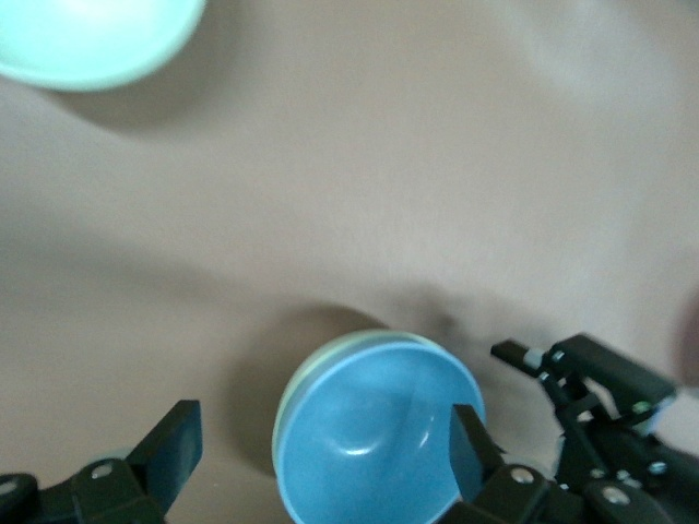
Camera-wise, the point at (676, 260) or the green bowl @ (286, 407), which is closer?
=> the green bowl @ (286, 407)
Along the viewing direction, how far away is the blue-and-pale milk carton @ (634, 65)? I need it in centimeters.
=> not in frame
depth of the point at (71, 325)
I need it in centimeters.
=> ~25.6 centimetres
